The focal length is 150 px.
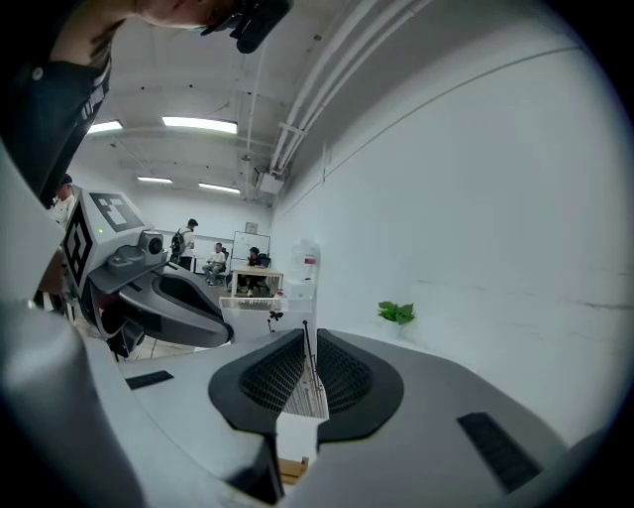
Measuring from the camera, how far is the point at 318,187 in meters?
1.629

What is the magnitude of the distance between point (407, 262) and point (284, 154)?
212.2 cm

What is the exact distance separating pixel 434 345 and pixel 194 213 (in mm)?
5727

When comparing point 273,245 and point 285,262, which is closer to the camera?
point 285,262

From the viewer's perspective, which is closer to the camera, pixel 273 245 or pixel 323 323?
pixel 323 323

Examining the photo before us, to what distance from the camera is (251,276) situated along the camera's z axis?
356.9 centimetres

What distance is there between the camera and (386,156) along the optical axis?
0.761 m

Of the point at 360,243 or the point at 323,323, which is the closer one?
the point at 360,243

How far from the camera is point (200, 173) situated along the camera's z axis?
316.2 cm

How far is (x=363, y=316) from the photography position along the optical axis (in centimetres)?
84.6

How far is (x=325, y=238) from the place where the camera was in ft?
4.529

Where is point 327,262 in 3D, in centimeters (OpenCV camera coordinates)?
(9.9, 6.2, 130.3)

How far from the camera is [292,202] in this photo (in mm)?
2523

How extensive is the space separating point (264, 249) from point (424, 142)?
14.663 feet

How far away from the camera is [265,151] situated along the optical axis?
248.1 centimetres

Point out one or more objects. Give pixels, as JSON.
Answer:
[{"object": "card", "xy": [297, 438]}]

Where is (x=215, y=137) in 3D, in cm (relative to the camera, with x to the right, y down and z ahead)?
(-190.3, -223.3, 208.5)

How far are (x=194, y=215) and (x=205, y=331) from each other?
17.873 ft
